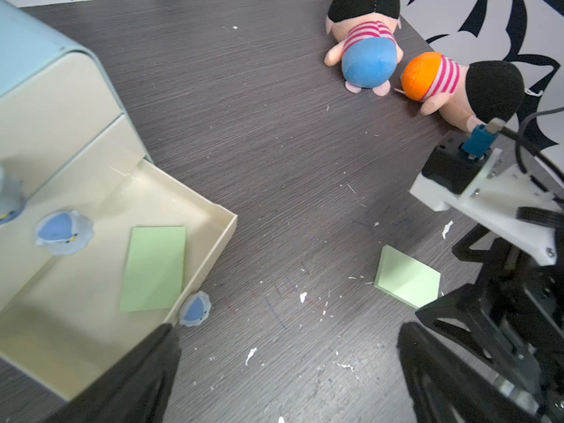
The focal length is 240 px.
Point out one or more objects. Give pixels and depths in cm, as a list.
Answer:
- worktop [269,146]: 33.3 cm

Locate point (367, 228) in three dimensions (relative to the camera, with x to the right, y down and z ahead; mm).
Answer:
(115, 21, 318)

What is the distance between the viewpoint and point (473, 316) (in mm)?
152

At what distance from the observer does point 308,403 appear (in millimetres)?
235

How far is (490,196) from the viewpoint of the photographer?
0.537 feet

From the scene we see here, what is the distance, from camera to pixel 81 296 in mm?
229

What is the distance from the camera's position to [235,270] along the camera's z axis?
0.872 ft

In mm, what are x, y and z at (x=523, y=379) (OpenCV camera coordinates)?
(151, 98, 149)

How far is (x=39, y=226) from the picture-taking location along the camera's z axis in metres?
0.16

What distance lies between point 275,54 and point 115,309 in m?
0.41

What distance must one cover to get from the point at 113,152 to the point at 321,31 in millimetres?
445

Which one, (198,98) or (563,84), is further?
(563,84)

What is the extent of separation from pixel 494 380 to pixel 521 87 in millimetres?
395

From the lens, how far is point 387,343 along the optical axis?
270mm

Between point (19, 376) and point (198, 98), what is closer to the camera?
point (19, 376)

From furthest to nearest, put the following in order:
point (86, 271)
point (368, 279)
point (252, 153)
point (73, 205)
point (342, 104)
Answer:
point (342, 104) > point (252, 153) > point (368, 279) > point (86, 271) > point (73, 205)

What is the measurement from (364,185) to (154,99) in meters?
0.32

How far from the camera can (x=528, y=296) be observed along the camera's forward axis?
0.14 metres
